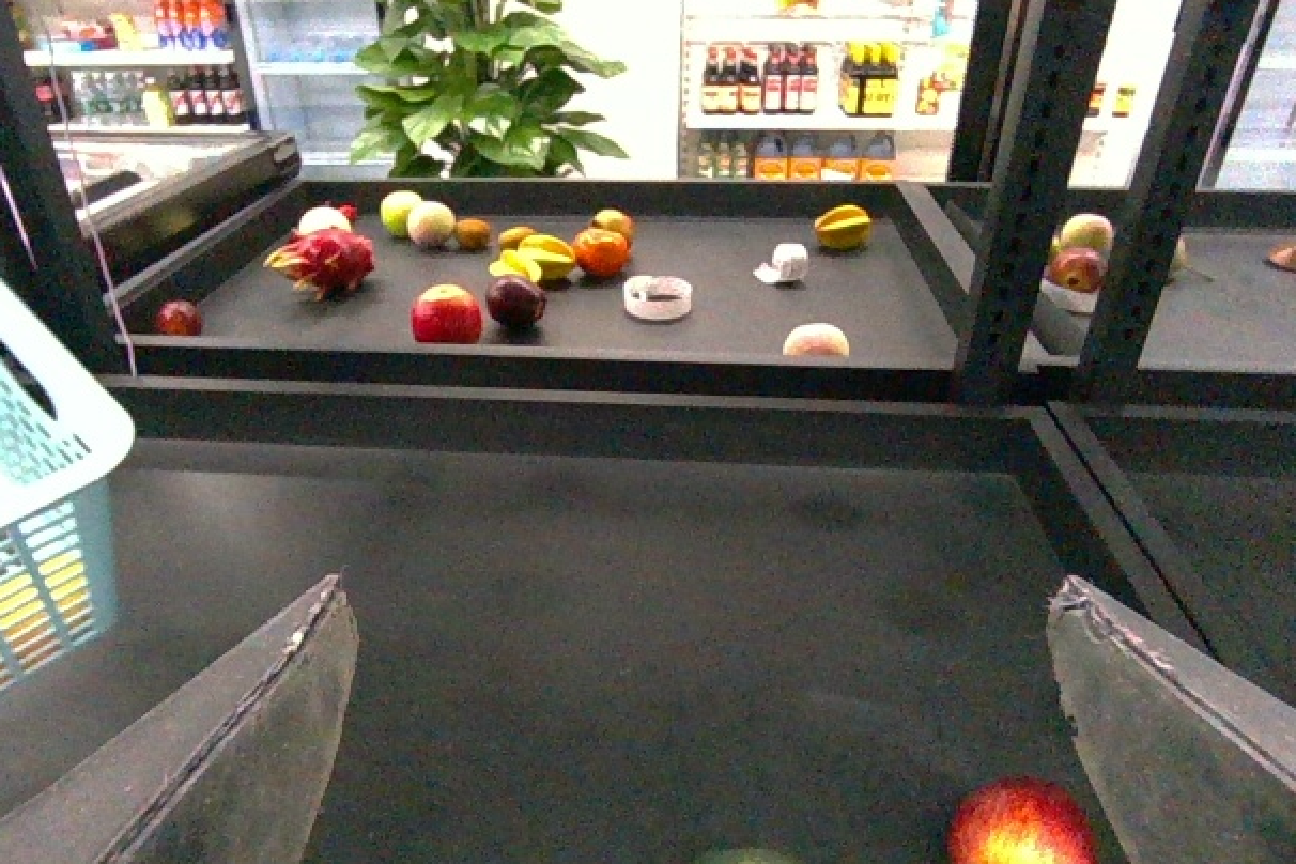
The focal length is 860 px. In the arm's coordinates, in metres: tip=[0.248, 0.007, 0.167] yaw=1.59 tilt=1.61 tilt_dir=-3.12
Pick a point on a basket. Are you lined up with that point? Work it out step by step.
Basket: pixel (20, 525)
Going straight down, the gripper lands: below the image
Offset right in the image ≈ -0.311 m
Offset up in the image ≈ 0.266 m
Image right, in the arm's axes = (cos(yaw), sin(yaw)) = (cos(1.59), sin(1.59)) = (-0.019, 1.000)
Image up, in the arm's axes = (-sin(yaw), cos(yaw)) = (-1.000, -0.019)
Move = offset right × image right + offset up × image up = -0.311 × (-0.019, 1.000) + 0.266 × (-1.000, -0.019) = (-0.260, -0.316) m
Target = tip + move = (0.248, 0.007) + (-0.260, -0.316) = (-0.012, -0.309) m
Distance to move = √((-0.260)² + (-0.316)²) = 0.409 m
Lined up (within 0.02 m)? 0.409 ≥ 0.02, so no
